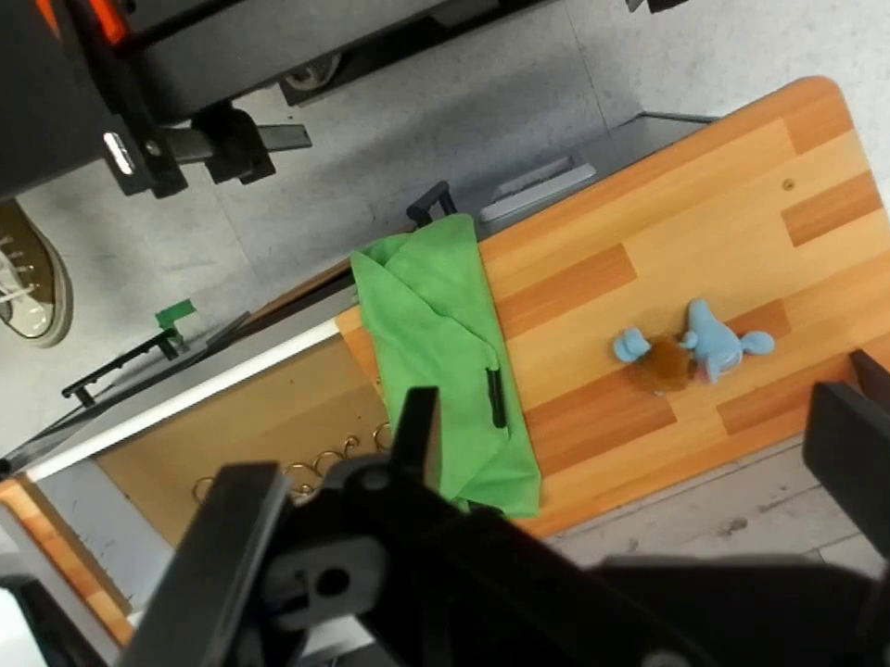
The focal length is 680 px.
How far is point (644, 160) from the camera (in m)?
0.475
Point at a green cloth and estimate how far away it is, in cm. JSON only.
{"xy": [428, 316], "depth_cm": 50.7}
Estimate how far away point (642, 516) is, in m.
0.539
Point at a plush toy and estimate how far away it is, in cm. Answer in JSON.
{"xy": [692, 355], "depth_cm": 50.1}
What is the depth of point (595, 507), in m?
0.562
